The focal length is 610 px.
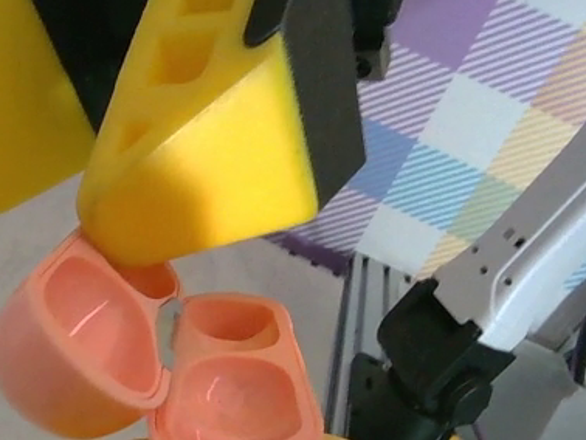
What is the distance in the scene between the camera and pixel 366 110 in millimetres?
729

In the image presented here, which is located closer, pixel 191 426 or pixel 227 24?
pixel 191 426

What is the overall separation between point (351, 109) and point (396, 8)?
3.7 centimetres

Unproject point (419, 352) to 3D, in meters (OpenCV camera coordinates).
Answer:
(0.090, 0.095, 0.444)

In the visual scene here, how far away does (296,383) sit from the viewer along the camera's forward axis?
0.080 metres

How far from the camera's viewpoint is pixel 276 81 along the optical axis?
88 millimetres

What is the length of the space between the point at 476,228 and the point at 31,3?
0.706m

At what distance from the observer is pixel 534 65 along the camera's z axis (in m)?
0.688

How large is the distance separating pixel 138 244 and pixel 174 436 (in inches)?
1.29

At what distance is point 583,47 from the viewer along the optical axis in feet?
2.211

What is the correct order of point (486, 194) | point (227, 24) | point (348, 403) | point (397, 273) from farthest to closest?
point (397, 273)
point (486, 194)
point (348, 403)
point (227, 24)

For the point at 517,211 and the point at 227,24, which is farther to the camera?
the point at 517,211

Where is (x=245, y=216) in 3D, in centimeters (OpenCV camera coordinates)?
(-0.8, -0.1, 9.8)

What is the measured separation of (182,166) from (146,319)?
0.022 m

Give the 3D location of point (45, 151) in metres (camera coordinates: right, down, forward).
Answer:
(-0.056, -0.016, 0.135)

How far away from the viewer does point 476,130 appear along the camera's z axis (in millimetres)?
725

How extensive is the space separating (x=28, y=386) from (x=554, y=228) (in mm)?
389

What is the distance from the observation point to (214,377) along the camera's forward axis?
0.266ft

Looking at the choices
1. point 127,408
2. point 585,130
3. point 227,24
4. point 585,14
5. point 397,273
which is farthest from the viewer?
point 397,273

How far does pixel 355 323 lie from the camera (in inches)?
26.02

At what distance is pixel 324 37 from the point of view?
0.337 feet

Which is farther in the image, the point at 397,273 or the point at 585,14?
the point at 397,273

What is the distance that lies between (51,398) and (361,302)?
0.649 meters
